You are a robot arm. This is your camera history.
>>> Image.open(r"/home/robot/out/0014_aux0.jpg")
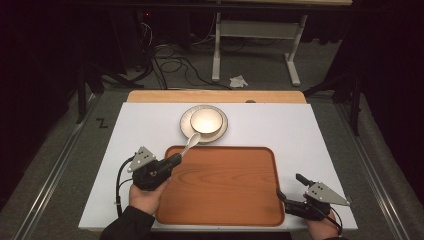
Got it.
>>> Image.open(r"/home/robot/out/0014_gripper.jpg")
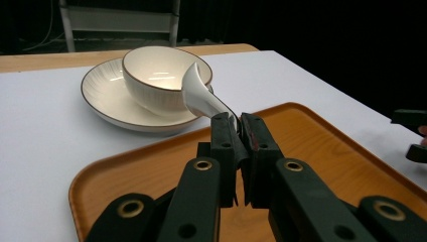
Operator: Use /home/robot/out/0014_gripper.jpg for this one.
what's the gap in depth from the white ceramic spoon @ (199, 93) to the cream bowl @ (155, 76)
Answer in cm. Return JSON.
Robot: {"value_cm": 15.9}
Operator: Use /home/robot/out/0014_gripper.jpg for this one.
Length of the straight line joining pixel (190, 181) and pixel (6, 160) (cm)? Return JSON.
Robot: {"value_cm": 24.9}
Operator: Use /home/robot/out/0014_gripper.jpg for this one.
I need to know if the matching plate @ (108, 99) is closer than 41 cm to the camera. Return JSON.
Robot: {"value": true}
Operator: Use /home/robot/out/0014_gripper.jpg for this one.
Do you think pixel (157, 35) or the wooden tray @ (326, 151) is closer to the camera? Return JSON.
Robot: {"value": "wooden tray @ (326, 151)"}
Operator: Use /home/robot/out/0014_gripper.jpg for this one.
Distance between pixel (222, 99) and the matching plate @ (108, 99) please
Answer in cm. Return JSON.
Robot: {"value_cm": 18.3}
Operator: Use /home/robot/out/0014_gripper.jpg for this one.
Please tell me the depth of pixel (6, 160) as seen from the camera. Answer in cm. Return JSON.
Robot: {"value_cm": 21.4}
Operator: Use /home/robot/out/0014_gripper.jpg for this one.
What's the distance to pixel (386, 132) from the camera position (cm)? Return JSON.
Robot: {"value_cm": 42.7}
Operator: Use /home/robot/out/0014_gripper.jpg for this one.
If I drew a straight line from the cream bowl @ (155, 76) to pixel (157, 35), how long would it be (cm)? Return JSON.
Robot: {"value_cm": 192.6}
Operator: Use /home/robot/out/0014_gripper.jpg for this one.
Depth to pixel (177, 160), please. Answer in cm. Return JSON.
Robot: {"value_cm": 25.9}
